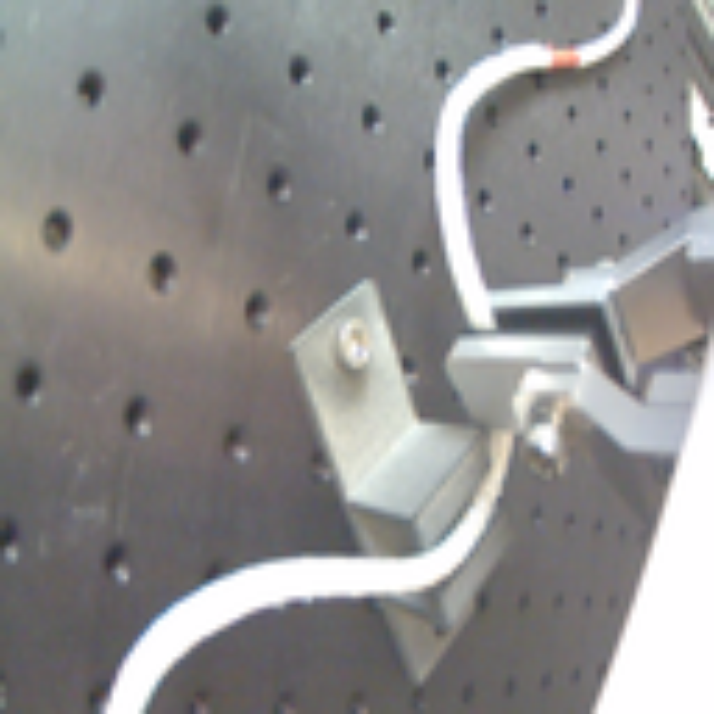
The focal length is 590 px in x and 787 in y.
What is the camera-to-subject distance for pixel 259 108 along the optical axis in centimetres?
14.2

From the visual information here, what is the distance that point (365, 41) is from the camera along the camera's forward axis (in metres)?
0.162

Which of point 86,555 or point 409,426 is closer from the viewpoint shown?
point 86,555

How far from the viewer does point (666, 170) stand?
288 millimetres

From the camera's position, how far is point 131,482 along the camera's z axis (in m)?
0.123

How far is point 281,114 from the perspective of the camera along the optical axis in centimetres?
14.6

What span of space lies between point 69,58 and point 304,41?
2.45 inches

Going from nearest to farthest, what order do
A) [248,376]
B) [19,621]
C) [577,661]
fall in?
[19,621] < [248,376] < [577,661]

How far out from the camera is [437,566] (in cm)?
13.7

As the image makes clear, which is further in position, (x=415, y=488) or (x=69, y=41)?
(x=415, y=488)

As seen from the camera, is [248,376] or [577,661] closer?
[248,376]

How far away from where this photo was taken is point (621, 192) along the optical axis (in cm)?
25.2

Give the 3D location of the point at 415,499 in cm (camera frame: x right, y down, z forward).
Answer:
(1.5, 2.4, 13.9)

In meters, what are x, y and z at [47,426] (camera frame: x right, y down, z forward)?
(-0.064, 0.010, 0.113)

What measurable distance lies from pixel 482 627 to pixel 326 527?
0.074 meters

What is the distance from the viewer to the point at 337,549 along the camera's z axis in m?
0.156

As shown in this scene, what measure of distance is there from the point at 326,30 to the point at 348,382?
7.3 cm

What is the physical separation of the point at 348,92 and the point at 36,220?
8.7 cm

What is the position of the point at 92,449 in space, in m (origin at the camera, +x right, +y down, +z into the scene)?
(-0.056, 0.014, 0.118)

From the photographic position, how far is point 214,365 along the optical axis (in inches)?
5.34

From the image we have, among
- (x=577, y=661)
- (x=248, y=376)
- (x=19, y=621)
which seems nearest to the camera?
(x=19, y=621)

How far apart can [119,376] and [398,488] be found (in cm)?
7.0

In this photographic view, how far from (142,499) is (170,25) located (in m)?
0.083
